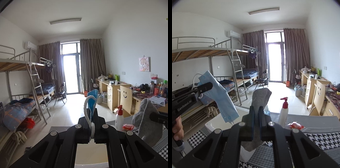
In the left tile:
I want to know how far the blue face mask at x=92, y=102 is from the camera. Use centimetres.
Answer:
10.3 centimetres
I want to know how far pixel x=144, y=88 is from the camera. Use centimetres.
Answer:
109.9 centimetres
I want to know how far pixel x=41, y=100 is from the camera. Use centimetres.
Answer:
202.1 centimetres
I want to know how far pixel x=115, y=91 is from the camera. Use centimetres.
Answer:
178.3 centimetres
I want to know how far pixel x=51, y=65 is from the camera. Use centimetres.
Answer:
274.4 centimetres
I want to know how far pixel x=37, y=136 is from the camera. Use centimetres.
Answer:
110.6 centimetres
